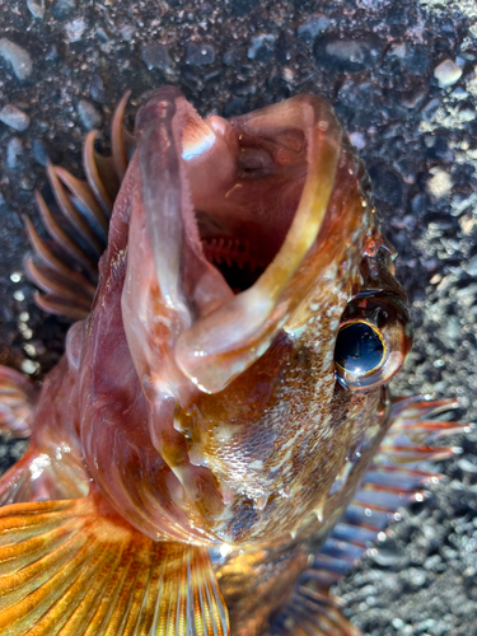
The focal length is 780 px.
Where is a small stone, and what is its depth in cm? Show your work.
Pixel: (347, 52)
Opposite edges: (314, 54), (380, 52)
Size in the image = √((380 - 314)² + (54 - 52)²) = 66 px
True size ≈ 1.1 cm
Distance = focal length × true size / size in the image = 780 × 1.1 / 66 = 13.0 cm
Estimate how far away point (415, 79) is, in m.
0.132
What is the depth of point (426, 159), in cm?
13.7
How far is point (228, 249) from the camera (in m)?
0.100
